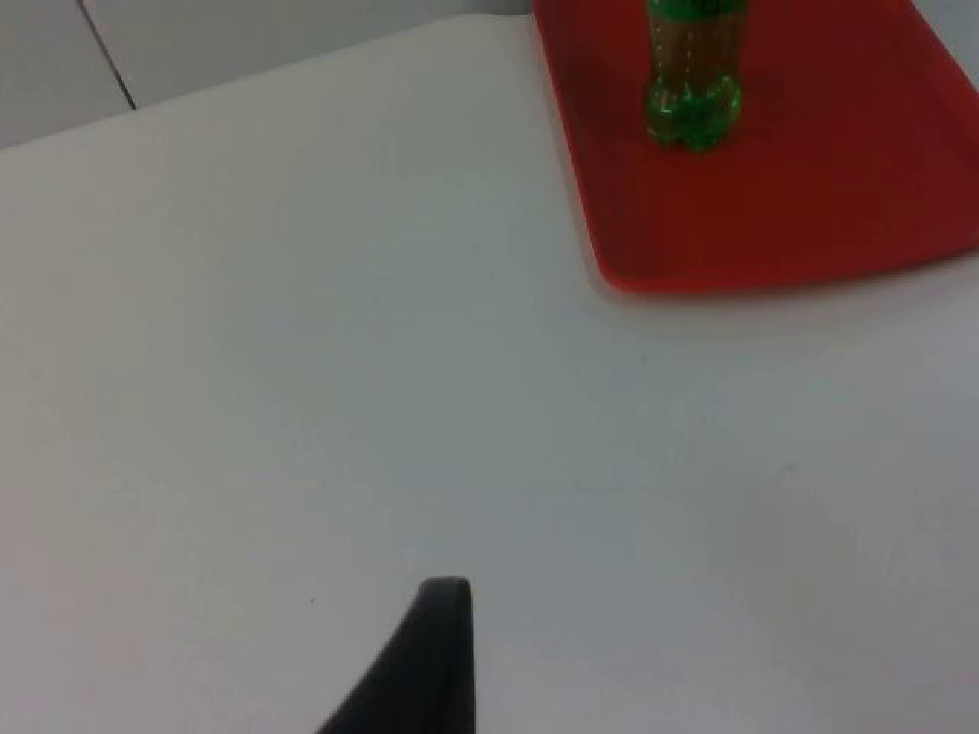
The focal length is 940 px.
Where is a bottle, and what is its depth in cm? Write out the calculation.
Location: (695, 34)
Edges: (650, 72), (737, 75)
Apparent size = √((737 − 650)² + (75 − 72)²) = 87 px
Actual size ≈ 5.3 cm
Distance = focal length × actual size / apparent size = 940 × 5.3 / 87 = 57.3 cm
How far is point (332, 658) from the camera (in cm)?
42.8
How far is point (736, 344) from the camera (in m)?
0.511
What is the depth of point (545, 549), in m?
0.449
